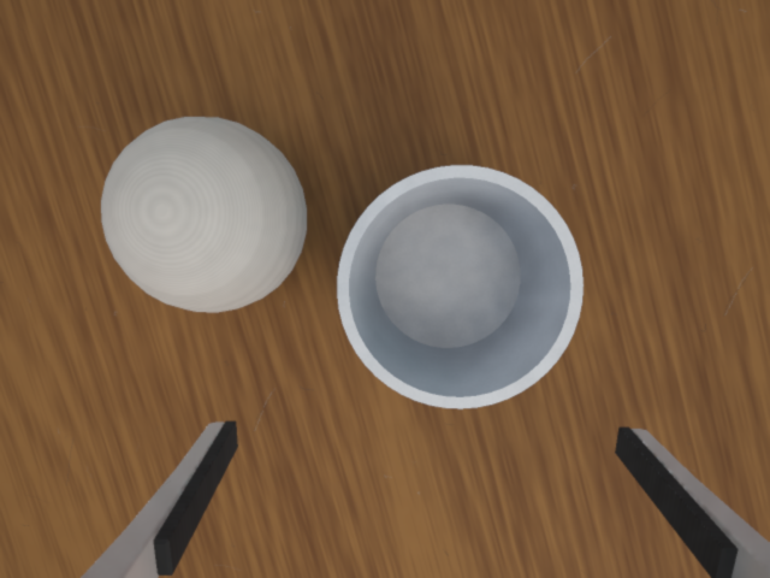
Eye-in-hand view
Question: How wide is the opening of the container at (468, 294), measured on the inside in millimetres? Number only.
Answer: 64

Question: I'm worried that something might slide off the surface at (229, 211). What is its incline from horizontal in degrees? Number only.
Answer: 35

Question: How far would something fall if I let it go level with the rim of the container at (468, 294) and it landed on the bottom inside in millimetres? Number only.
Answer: 55

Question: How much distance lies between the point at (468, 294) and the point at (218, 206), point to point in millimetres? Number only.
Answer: 103

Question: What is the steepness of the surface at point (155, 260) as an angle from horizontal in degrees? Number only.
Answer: 25

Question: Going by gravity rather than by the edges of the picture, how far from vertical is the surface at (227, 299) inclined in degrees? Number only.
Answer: 26

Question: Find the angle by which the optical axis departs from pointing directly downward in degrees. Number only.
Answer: 7

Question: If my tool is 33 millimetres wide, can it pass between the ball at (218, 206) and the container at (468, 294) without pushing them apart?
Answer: No

